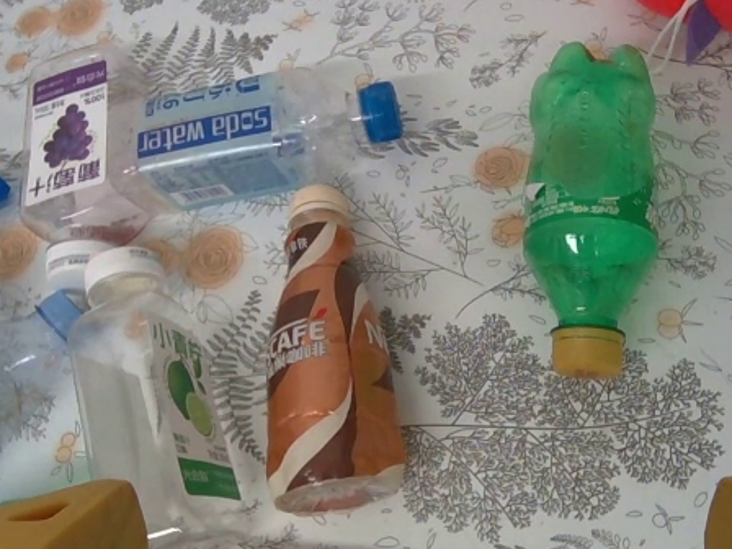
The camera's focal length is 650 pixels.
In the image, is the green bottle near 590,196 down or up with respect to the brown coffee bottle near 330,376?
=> up
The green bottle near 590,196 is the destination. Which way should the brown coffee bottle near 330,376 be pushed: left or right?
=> right
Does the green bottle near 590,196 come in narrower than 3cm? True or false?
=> false
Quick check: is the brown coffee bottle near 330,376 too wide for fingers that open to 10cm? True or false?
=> false
